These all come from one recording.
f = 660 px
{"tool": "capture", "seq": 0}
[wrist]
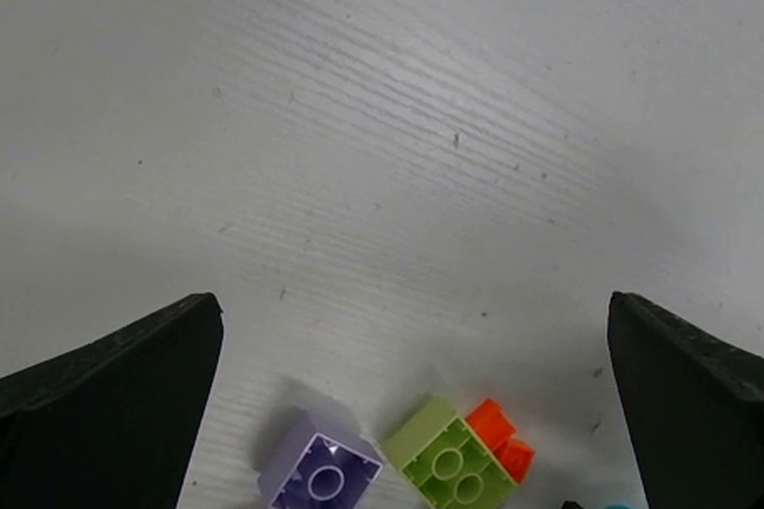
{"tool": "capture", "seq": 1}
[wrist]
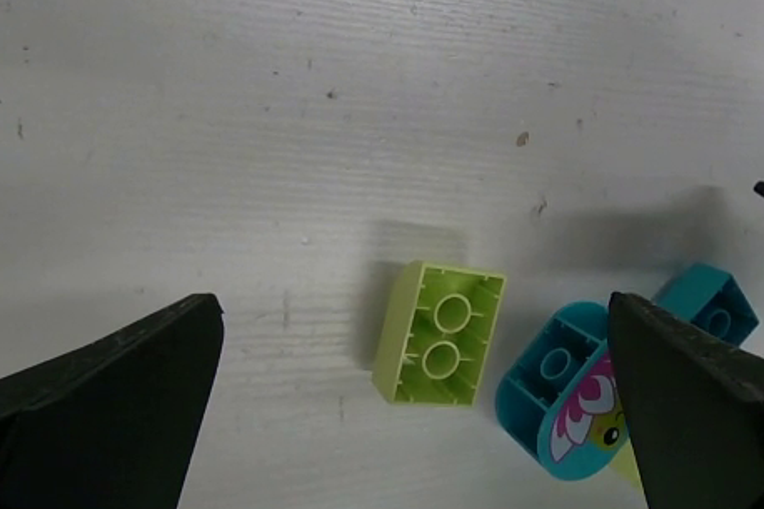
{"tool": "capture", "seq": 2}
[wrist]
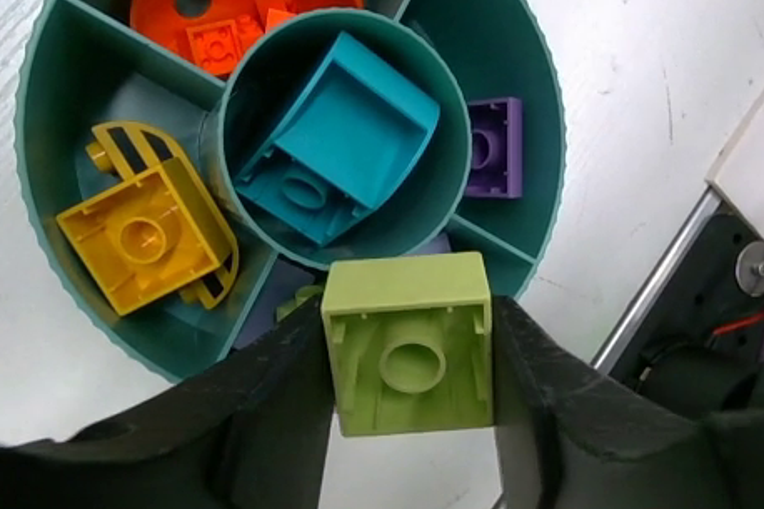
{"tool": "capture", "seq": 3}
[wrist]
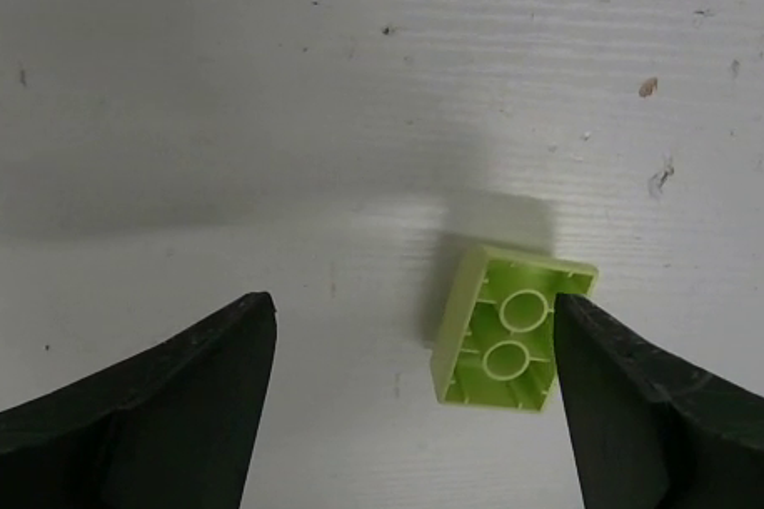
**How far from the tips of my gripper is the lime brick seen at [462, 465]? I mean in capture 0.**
Something like 0.133 metres.

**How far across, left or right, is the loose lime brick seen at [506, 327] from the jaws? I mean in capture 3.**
Around 0.025 metres right.

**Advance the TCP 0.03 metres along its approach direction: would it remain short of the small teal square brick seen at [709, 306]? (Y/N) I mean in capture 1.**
Y.

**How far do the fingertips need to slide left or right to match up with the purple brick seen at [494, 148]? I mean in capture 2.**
0.025 metres right.

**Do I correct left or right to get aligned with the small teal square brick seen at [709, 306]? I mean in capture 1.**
Pretty sure it's right.

